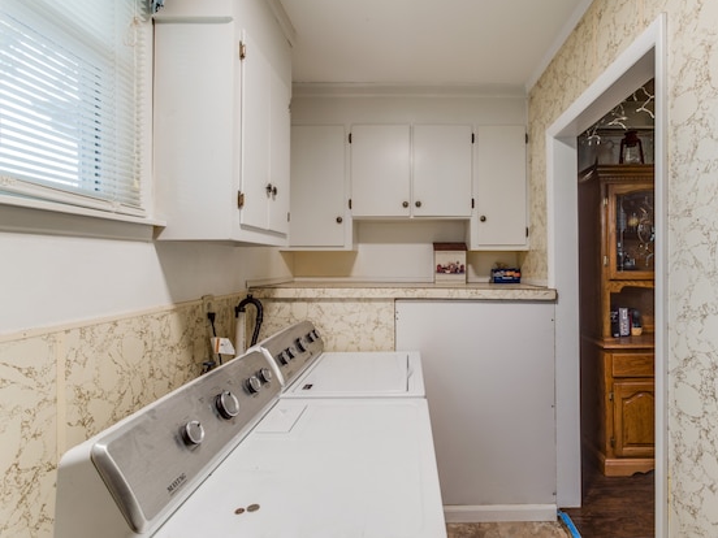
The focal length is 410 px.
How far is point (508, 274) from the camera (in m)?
2.71
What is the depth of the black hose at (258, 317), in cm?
173.7
